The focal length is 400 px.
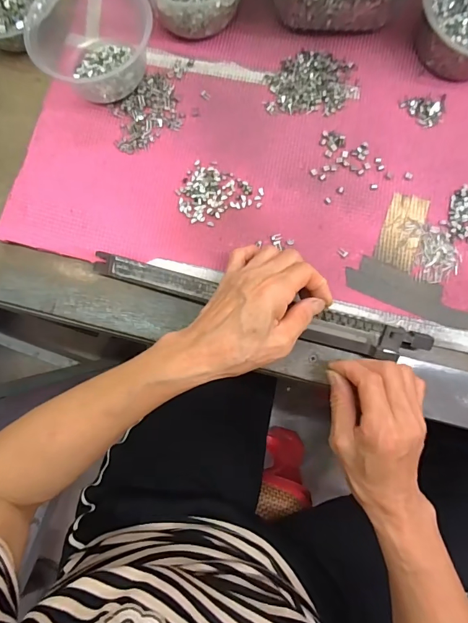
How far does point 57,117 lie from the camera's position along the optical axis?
396mm

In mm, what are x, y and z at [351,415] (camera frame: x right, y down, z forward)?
(95, 85, 327)

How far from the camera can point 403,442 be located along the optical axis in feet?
0.976

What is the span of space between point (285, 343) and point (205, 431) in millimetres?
334

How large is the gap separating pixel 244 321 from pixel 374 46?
1.104 feet

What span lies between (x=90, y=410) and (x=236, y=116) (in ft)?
1.032

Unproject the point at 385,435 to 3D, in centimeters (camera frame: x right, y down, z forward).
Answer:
(11.0, 9.1, 29.5)

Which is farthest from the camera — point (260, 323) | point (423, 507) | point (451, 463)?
point (451, 463)

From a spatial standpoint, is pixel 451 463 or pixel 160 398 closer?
pixel 160 398

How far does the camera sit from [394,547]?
315 millimetres

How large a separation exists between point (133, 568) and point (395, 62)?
0.511 m

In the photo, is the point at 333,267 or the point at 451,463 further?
the point at 451,463

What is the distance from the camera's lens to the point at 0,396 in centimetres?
60.3

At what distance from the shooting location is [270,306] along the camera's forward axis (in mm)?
293

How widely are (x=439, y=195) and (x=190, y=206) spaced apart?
0.240 meters

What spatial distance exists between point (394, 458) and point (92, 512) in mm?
380

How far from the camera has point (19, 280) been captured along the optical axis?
38.0cm

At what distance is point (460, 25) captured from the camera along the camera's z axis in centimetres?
38.1

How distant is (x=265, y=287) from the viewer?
0.970ft

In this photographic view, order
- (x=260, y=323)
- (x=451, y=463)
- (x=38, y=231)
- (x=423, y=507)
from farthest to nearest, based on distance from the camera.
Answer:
(x=451, y=463)
(x=38, y=231)
(x=423, y=507)
(x=260, y=323)

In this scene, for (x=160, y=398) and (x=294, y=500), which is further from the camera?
(x=294, y=500)

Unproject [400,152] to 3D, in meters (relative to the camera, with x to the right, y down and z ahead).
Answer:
(0.164, -0.157, 0.398)

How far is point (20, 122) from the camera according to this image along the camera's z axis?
40.8cm
